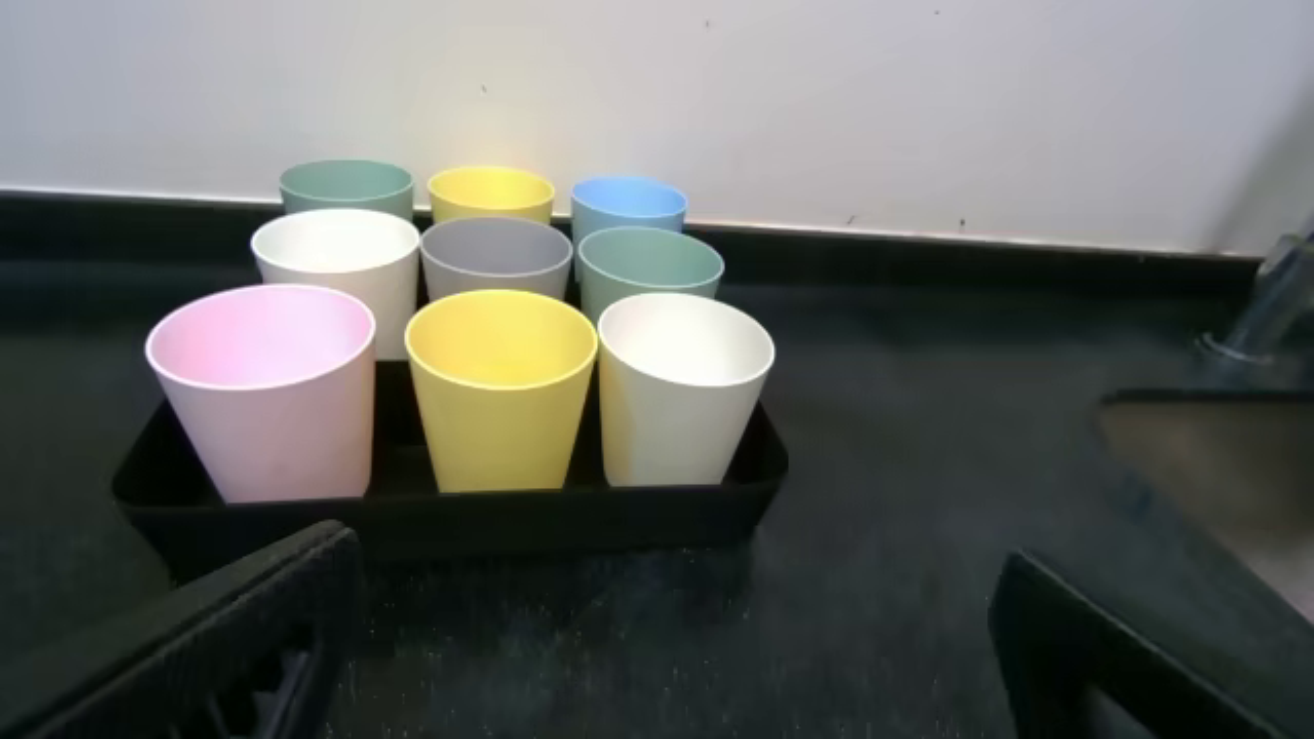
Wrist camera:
Distance between the yellow cup @ (499,341) and the pink cup @ (261,349) please
3.7 in.
Looking at the picture, what's the actual width of the yellow cup @ (499,341)?
2.4 in.
How broad is the white cup @ (686,358)?
2.5 in.
How far does the black tray @ (413,522) sit from the white cup @ (686,358)?
5.4 in.
Need depth of the white cup @ (686,358) from the camera.
12.2 in.
